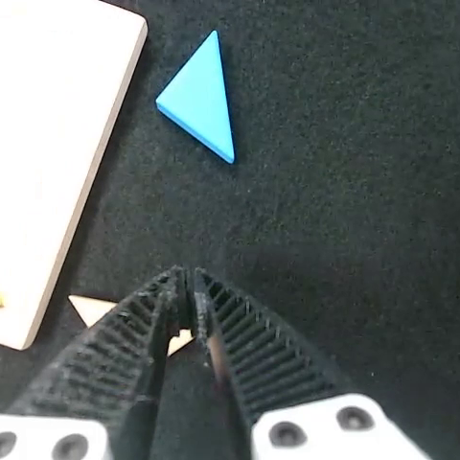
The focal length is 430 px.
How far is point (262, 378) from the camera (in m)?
0.090
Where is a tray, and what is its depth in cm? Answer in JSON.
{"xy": [26, 143], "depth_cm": 14.9}
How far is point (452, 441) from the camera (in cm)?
15.3
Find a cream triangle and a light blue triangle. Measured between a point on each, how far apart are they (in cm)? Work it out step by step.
Cream triangle: at (93, 310), depth ≈ 14.5 cm
Light blue triangle: at (202, 95), depth ≈ 15.2 cm
Gap across the image ≈ 8.2 cm
Depth gap = 15.2 − 14.5 = 0.7 cm
Straight-line distance = √(gap across the image² + depth gap²) = √(8.2² + 0.7²) = 8.2 cm
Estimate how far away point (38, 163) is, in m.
0.148
